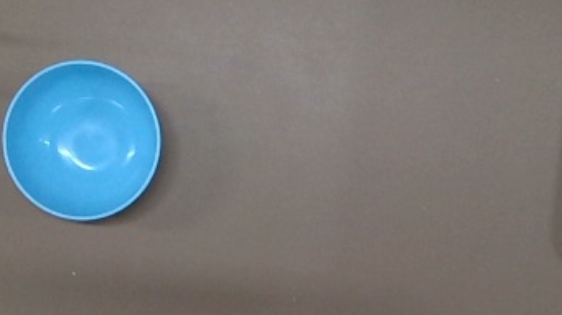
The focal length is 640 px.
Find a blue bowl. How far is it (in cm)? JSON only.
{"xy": [83, 136], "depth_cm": 57.7}
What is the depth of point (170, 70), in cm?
58.6
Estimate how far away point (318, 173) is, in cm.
58.8
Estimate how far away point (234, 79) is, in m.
0.58
